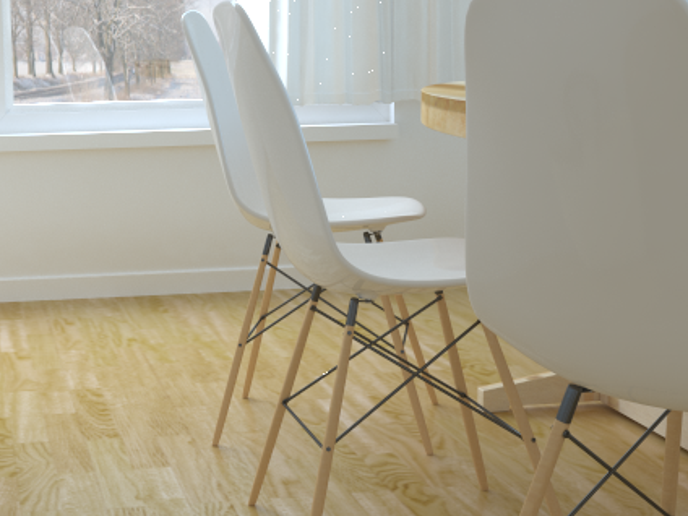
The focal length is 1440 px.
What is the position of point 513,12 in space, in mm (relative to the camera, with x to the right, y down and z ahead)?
(171, -252, 1499)

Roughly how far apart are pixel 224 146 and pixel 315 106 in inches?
77.2

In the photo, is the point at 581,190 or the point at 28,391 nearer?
the point at 581,190

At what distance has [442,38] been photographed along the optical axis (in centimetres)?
473

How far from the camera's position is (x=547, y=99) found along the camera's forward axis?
150 centimetres

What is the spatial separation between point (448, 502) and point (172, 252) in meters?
2.25

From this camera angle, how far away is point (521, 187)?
158cm

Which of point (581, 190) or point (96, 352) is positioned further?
point (96, 352)

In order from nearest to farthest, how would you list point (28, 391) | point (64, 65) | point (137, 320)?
point (28, 391), point (137, 320), point (64, 65)

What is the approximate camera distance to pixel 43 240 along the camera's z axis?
181 inches

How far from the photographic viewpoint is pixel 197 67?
2.92 meters

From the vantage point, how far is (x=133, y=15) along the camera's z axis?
4.67m

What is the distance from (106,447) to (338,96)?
1.98 m

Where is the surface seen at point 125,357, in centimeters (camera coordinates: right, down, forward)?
(-58, 27, 380)

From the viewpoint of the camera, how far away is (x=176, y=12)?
4.70 m

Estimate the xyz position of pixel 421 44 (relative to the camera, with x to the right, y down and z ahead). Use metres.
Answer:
(0.25, -0.69, 4.74)

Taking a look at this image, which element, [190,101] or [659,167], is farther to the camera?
[190,101]

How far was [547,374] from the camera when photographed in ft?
10.9

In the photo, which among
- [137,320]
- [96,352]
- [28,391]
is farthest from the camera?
[137,320]

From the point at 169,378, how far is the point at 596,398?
1.02m

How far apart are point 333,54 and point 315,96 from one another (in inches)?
5.8

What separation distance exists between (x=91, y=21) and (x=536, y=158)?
3.32m

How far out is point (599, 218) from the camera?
1510 millimetres
